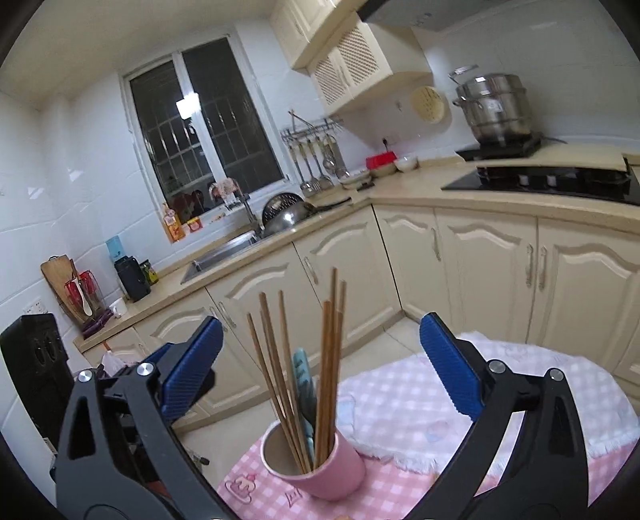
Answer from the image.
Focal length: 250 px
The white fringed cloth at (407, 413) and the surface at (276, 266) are 2.8 ft apart.
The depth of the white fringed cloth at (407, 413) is 0.8 ft.
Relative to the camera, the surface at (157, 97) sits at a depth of 3.9 ft.
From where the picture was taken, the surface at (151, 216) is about 4.2 ft away.
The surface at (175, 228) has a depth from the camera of 4.5 ft.
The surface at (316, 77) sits 4.7 ft from the camera.
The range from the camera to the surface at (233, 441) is 3.0 ft.
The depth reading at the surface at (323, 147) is 5.3 ft.
